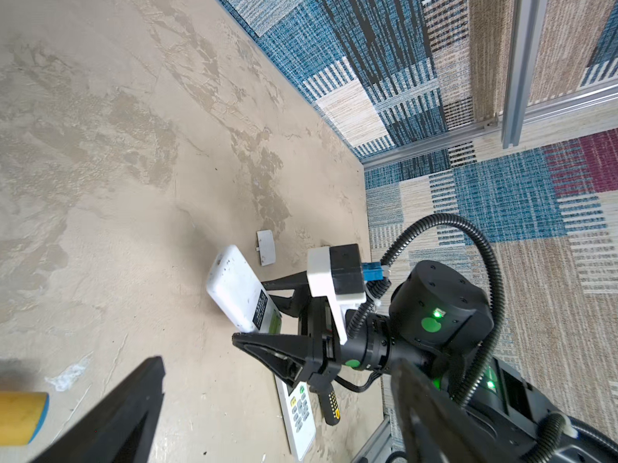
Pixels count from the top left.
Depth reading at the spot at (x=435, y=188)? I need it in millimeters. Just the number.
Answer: 833
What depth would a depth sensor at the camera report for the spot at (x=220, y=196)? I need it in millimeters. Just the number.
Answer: 327
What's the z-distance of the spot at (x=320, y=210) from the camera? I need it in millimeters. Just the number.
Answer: 579
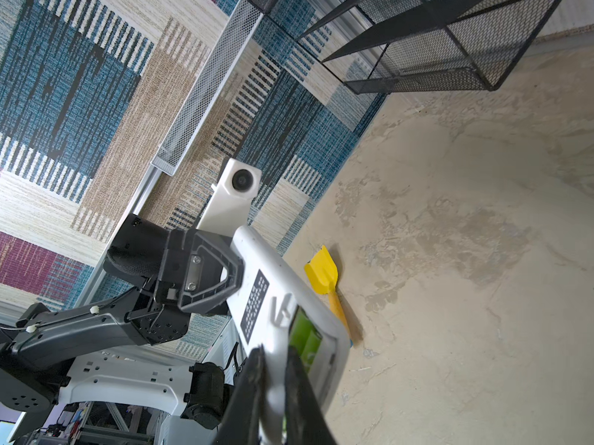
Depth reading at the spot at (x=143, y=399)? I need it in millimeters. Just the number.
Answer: 405
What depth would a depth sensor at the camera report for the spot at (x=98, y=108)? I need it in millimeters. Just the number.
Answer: 515
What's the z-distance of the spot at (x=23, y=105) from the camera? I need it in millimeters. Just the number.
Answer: 470
